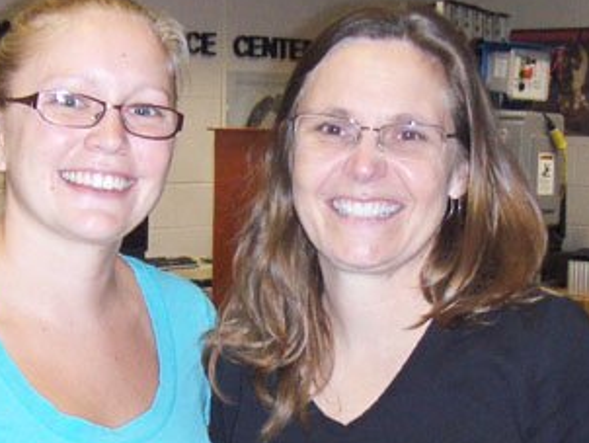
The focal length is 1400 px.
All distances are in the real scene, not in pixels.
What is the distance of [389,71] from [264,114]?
20.1 ft

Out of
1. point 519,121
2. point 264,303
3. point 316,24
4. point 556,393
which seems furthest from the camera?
point 316,24

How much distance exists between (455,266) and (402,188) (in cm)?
12

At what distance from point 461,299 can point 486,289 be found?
0.03m

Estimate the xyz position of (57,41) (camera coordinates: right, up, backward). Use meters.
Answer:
(-0.26, 0.20, -1.55)

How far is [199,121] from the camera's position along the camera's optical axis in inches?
295

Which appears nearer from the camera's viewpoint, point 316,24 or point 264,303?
point 264,303

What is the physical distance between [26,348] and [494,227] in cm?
58

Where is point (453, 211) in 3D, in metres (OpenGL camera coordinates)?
(0.20, 0.01, -1.73)

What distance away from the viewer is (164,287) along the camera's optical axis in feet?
5.92

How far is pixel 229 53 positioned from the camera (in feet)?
25.0

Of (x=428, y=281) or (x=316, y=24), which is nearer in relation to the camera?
(x=428, y=281)

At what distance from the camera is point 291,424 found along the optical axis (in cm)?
162

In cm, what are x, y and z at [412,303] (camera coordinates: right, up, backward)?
(14, -10, -166)

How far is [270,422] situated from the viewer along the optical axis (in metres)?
1.63

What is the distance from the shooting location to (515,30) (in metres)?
8.39

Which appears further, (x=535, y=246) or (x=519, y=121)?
(x=519, y=121)

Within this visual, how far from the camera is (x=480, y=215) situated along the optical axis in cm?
169

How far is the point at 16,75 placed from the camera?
1578 mm

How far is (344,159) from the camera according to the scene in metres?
1.65

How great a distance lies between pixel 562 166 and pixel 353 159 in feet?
17.4

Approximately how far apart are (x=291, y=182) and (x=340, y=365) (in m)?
0.26

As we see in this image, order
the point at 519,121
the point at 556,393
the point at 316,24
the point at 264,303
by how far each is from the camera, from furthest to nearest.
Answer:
the point at 316,24 > the point at 519,121 > the point at 264,303 > the point at 556,393
